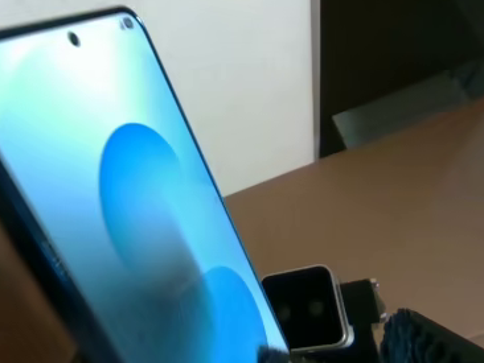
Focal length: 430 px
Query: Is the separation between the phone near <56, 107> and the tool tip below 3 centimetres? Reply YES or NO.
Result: NO
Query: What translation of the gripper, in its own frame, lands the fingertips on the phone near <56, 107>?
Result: left: 2.5 centimetres, up: 4.7 centimetres, forward: 1.6 centimetres
